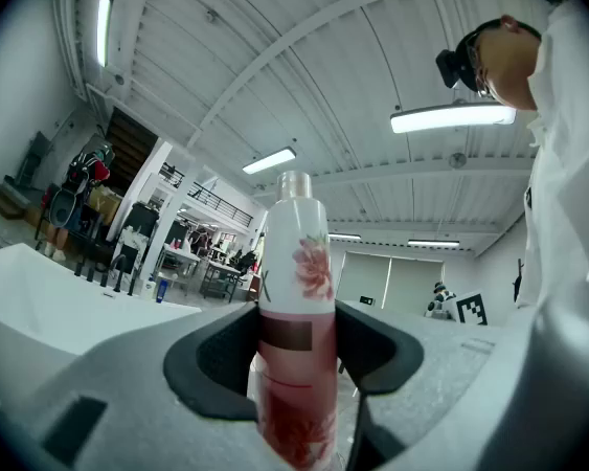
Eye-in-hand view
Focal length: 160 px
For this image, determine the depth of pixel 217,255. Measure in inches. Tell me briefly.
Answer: The distance from the camera to pixel 217,255 is 211 in.
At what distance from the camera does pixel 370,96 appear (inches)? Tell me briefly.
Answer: In camera coordinates, pixel 370,96 has a depth of 47 in.
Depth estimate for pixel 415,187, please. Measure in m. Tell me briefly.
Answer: The camera sees pixel 415,187 at a depth of 2.21 m.
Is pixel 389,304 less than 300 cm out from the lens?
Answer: no
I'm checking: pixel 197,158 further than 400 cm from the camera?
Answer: no
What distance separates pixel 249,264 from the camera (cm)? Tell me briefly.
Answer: Looking through the camera, pixel 249,264 is about 467 cm away.
